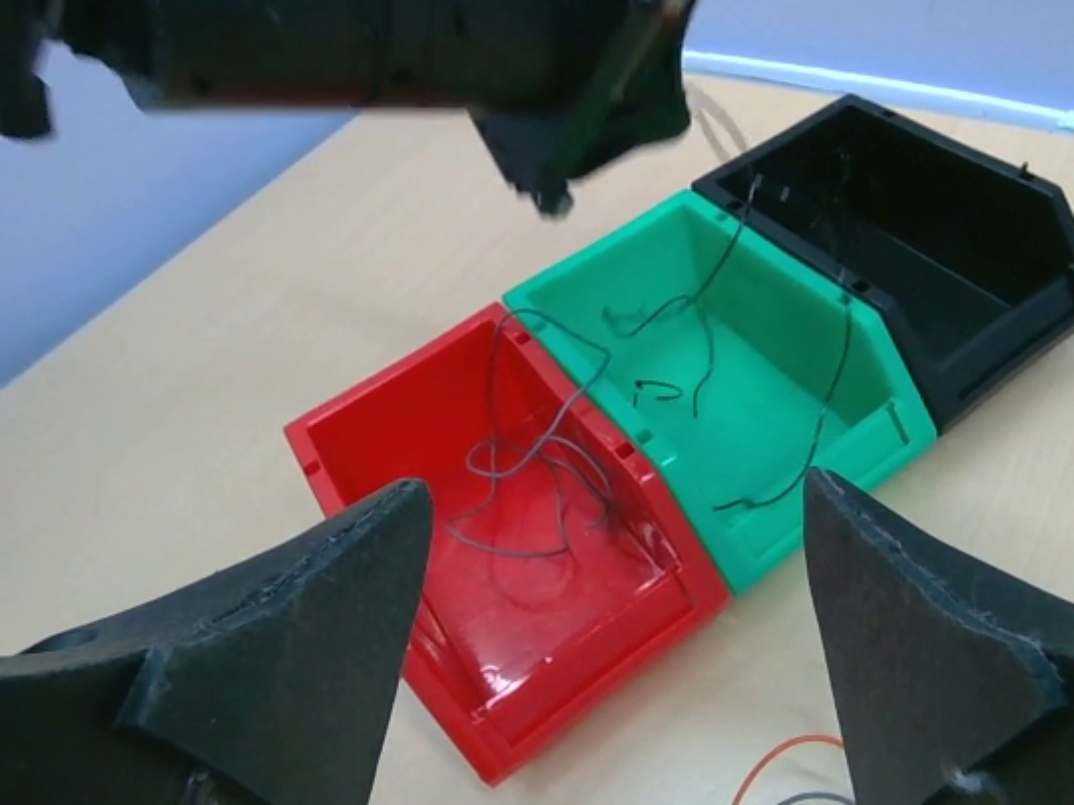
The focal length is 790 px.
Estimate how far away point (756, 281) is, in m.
0.397
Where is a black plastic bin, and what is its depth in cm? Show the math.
Pixel: (963, 246)
Edges: (807, 120), (1043, 352)
Size in pixels = sqrt((1043 - 807)^2 + (352 - 120)^2) = 331 px
True size ≈ 18.0 cm
Depth = focal length * true size / size in pixels = 790 * 18.0 / 331 = 43.0 cm
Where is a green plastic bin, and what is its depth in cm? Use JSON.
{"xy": [732, 441], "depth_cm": 40.5}
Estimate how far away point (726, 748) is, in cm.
31.3
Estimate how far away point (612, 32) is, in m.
0.211
